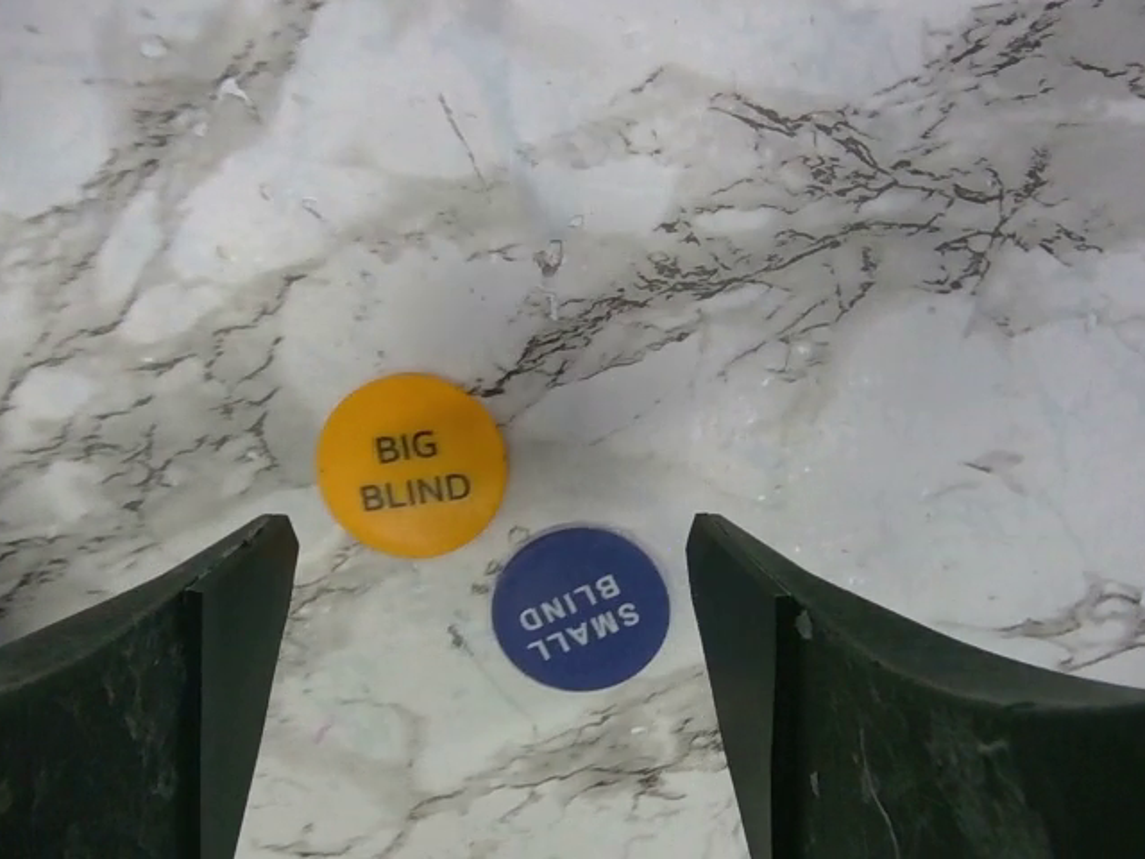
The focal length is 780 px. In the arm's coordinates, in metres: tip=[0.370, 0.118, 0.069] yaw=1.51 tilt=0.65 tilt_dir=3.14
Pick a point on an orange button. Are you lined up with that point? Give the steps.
Orange button: at (408, 446)
Where the gripper would land, going straight down: (510, 464)
Offset right in the picture ≈ -0.025 m
Offset up in the picture ≈ 0.005 m
Picture right, in the arm's axes = (cos(yaw), sin(yaw)) = (cos(1.51), sin(1.51)) = (0.061, 0.998)
Picture up, in the arm's axes = (-sin(yaw), cos(yaw)) = (-0.998, 0.061)
Move = offset right × picture right + offset up × picture up = -0.025 × (0.061, 0.998) + 0.005 × (-0.998, 0.061) = (-0.007, -0.025) m
Target = tip + move = (0.370, 0.118) + (-0.007, -0.025) = (0.363, 0.093) m
Length of the move = √((-0.007)² + (-0.025)²) = 0.026 m
Lined up (within 0.02 m)? 0.026 ≥ 0.02, so no
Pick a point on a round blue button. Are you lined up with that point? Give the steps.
Round blue button: at (582, 595)
Where the gripper would land, going straight down: (510, 464)
Offset right in the picture ≈ 0.018 m
Offset up in the picture ≈ -0.036 m
Picture right, in the arm's axes = (cos(yaw), sin(yaw)) = (cos(1.51), sin(1.51)) = (0.061, 0.998)
Picture up, in the arm's axes = (-sin(yaw), cos(yaw)) = (-0.998, 0.061)
Move = offset right × picture right + offset up × picture up = 0.018 × (0.061, 0.998) + (-0.036) × (-0.998, 0.061) = (0.037, 0.016) m
Target = tip + move = (0.370, 0.118) + (0.037, 0.016) = (0.407, 0.134) m
Length of the move = √(0.037² + 0.016²) = 0.040 m
Lined up (within 0.02 m)? 0.040 ≥ 0.02, so no
